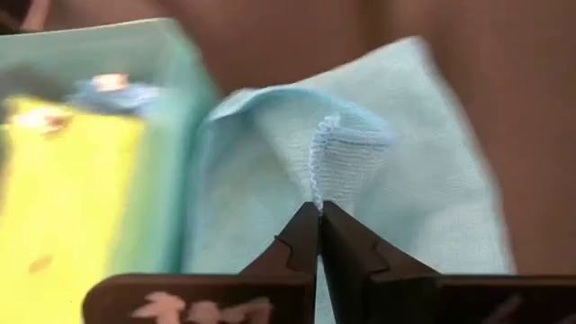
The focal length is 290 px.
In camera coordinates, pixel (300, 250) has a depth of 6.7 centimetres.
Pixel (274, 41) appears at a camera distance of 21.8 centimetres.
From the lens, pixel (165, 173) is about 16.8 centimetres away.
